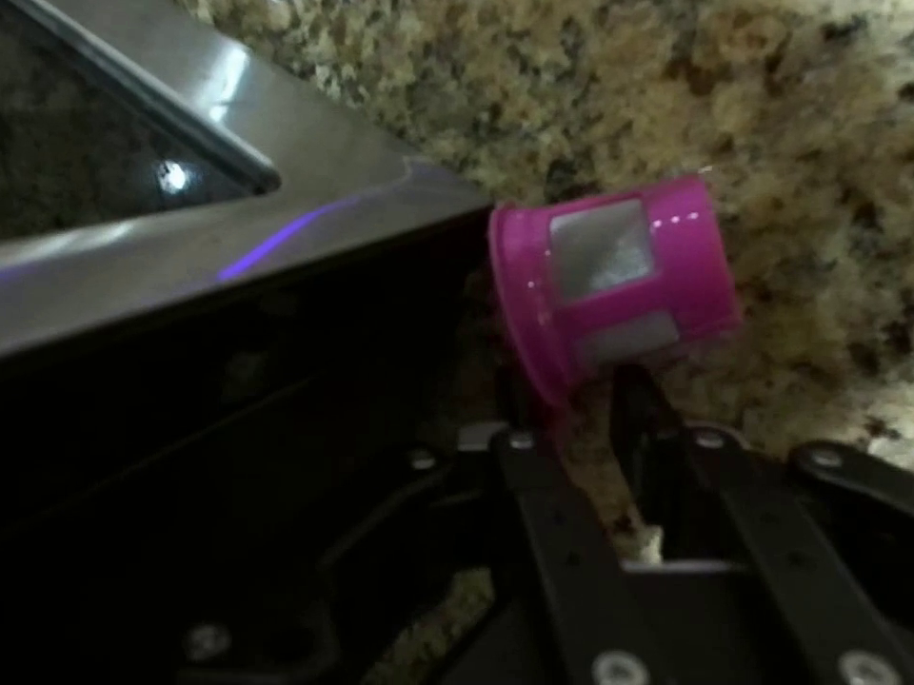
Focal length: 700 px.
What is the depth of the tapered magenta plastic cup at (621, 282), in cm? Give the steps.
Actual span ≈ 4.4 cm
Edges: (503, 314), (725, 256)
Span in the image = √((725 - 503)² + (314 - 256)²) = 229 px
Distance from the camera = focal length · actual span / span in the image = 700 · 4.4 / 229 = 13.4 cm
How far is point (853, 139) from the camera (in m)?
0.150
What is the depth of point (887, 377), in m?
0.161
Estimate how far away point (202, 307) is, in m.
0.092
